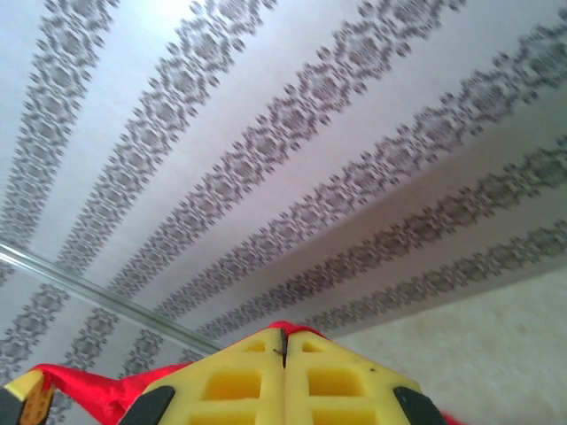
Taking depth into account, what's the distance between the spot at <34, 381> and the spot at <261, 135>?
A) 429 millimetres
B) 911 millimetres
A
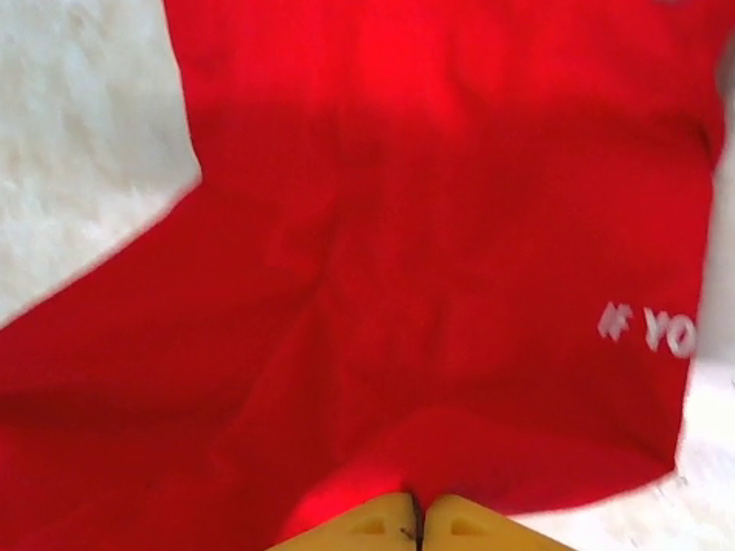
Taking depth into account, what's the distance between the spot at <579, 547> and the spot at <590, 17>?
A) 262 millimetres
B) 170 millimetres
B
